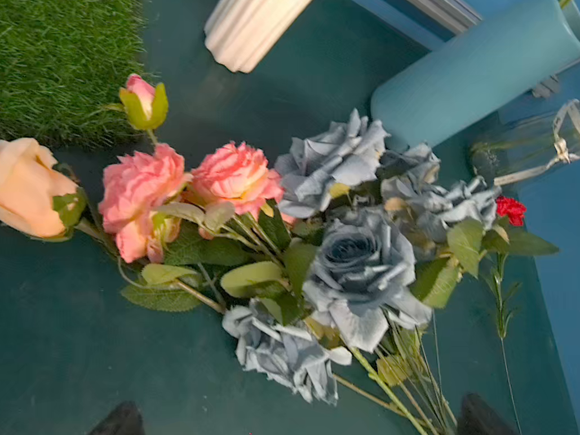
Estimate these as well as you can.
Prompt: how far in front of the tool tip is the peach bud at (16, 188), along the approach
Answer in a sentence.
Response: In the gripper's forward direction, the gap from the tips to the peach bud at (16, 188) measures 4.5 inches.

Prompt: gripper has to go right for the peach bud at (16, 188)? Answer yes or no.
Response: No

